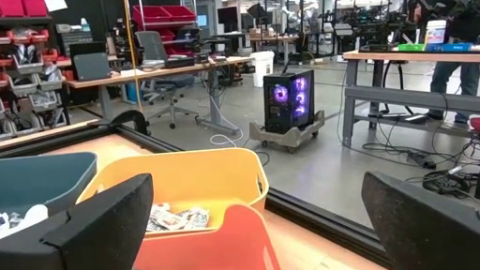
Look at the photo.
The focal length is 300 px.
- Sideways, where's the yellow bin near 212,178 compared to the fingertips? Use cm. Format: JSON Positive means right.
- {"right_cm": -3.1}
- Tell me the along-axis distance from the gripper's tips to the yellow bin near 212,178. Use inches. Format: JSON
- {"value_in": 11.6}
